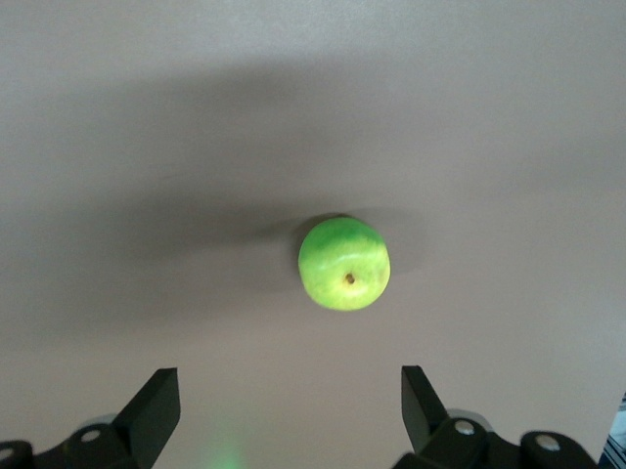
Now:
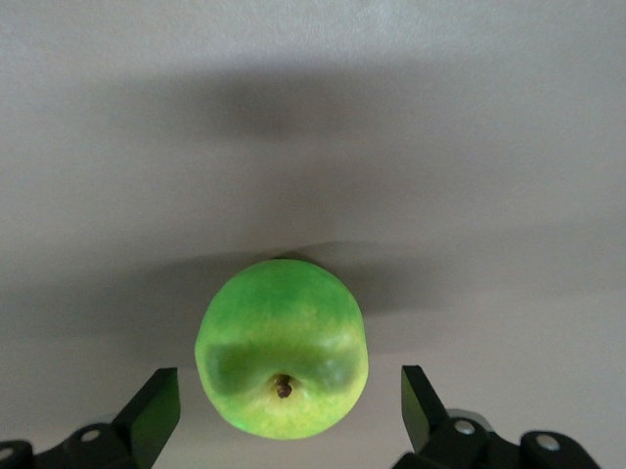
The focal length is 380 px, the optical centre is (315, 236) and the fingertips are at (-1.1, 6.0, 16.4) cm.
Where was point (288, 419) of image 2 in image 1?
[352, 296]
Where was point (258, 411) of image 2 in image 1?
[337, 292]
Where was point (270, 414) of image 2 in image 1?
[343, 294]
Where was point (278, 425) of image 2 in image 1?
[347, 300]
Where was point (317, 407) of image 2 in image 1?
[367, 289]
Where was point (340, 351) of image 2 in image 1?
[378, 260]
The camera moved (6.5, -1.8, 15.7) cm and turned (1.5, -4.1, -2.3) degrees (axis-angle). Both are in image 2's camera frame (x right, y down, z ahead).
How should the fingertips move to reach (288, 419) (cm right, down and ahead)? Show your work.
Same point in image 1: (352, 296)
Lens distortion: small
Without the rotation = (352, 296) rotated by (-1.5, 4.1, 2.3) degrees = (377, 309)
Disparity in y = 309 - 419 = -110 px
Pixels from centre = 309 - 236 = 73 px
Depth = (focal length * move down - pixels from centre * move ahead) / disparity = (380 * (-1.8) - 73 * 15.7) / (-110) = (-684 - 1146.1) / (-110) = -1830.1 / (-110) = 16.6 cm
Right of the camera = (x - centre x) * depth / focal length = (288 - 315) * 16.6 / 380 = -1.2 cm
Down from the camera = (y - centre y) * depth / focal length = (419 - 236) * 16.6 / 380 = 8.0 cm
Offset = (right, down, depth) - fingertips = (-1.2, 8.0, 16.6) - (-1.1, 6.0, 16.4) = (-0.1, 2.0, 0.2) cm
Between the fingers? no
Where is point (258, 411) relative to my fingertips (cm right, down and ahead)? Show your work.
Same point in image 1: (337, 292)
Lens distortion: small
Without the rotation = (337, 292) rotated by (-1.5, 4.1, 2.3) degrees = (362, 304)
Disparity in y = 304 - 411 = -107 px
Pixels from centre = 304 - 236 = 68 px
Depth = (focal length * move down - pixels from centre * move ahead) / disparity = (380 * (-1.8) - 68 * 15.7) / (-107) = (-684 - 1067.6) / (-107) = -1751.6 / (-107) = 16.4 cm
Right of the camera: about -2.5 cm
Down from the camera: about 7.7 cm
Offset = (right, down, depth) - fingertips = (-2.5, 7.7, 16.4) - (-1.1, 6.0, 16.4) = (-1.4, 1.7, 0.0) cm
Between the fingers? maybe
